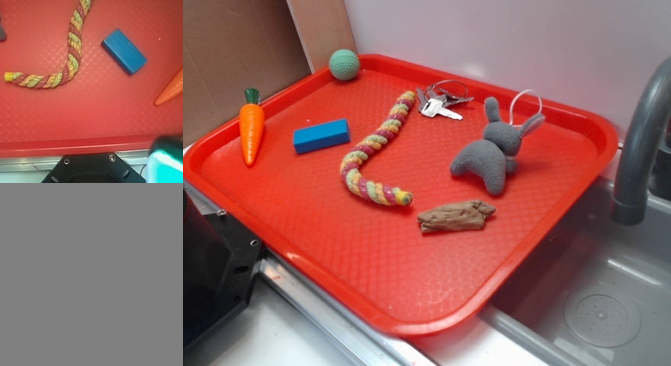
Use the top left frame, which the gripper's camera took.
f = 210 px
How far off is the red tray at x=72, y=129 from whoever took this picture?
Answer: 314 millimeters
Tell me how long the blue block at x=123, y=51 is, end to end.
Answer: 67 millimeters
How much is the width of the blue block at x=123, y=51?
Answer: 35 millimeters
